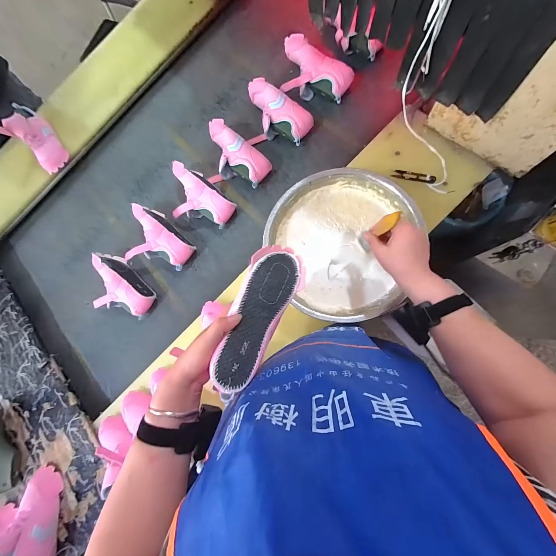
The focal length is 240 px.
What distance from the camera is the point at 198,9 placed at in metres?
0.853

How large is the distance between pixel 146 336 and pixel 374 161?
82.8 cm

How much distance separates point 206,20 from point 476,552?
1336mm

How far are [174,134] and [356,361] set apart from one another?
91.7 centimetres

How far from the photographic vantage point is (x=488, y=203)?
104.2cm

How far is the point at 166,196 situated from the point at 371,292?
715mm

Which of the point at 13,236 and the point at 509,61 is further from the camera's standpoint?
the point at 13,236

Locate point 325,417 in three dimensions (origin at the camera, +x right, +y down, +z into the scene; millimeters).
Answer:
(43, 127, 224)

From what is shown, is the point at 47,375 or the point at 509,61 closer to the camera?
the point at 509,61

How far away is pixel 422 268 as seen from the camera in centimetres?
37.4

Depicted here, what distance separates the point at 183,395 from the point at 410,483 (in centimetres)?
28.3

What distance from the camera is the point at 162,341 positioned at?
72.7 cm

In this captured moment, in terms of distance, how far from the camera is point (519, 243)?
67.0cm

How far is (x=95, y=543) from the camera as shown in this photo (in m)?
0.265

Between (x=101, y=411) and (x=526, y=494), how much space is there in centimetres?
88.8

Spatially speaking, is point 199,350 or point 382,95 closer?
point 199,350

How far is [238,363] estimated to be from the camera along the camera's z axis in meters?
0.334

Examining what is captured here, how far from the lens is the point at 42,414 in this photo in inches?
27.64

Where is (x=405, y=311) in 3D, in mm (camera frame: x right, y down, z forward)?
(214, 55, 409)

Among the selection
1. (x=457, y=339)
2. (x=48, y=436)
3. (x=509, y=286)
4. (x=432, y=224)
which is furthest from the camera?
(x=509, y=286)

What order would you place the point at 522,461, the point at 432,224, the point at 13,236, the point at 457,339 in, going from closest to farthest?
the point at 522,461, the point at 457,339, the point at 432,224, the point at 13,236

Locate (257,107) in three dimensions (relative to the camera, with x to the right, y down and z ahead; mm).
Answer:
(-66, -551, 790)

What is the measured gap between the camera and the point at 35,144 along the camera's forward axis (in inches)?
31.81
